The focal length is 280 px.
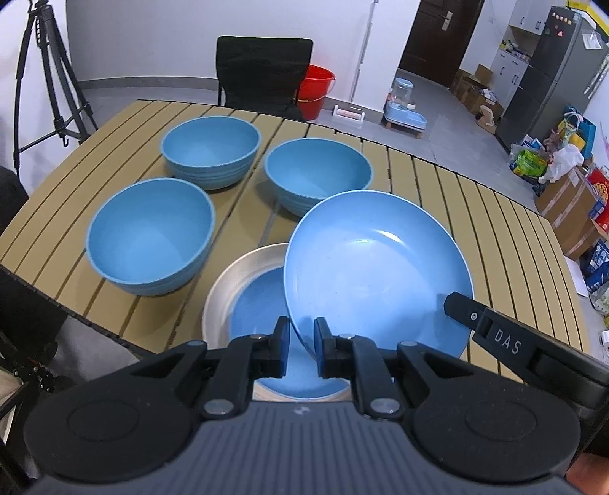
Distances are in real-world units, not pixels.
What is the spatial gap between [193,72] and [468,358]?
2188 millimetres

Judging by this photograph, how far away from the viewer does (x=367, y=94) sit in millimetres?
1588

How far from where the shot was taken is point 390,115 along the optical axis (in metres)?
1.642

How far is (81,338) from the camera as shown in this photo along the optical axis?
2.199 feet

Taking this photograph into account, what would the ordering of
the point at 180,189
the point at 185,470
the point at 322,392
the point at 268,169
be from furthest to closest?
1. the point at 268,169
2. the point at 180,189
3. the point at 322,392
4. the point at 185,470

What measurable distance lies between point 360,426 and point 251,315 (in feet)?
0.793

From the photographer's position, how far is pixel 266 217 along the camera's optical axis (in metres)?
0.391

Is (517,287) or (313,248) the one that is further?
(517,287)

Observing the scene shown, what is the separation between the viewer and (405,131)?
1.766m

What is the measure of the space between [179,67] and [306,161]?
1.901 meters

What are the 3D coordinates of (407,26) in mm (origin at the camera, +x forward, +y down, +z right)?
(1164, -1318, 595)

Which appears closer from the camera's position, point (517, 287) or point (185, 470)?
point (185, 470)

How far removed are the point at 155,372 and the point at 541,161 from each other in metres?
2.757

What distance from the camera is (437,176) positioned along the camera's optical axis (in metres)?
0.551

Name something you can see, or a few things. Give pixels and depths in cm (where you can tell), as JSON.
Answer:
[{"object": "green bag", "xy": [527, 162], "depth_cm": 174.8}, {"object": "boxes", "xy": [571, 213]}]

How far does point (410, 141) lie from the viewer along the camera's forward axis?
1.696 meters

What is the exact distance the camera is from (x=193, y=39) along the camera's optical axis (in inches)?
55.21

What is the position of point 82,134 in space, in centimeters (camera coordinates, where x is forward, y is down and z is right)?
(51.4, -30.8, -57.0)
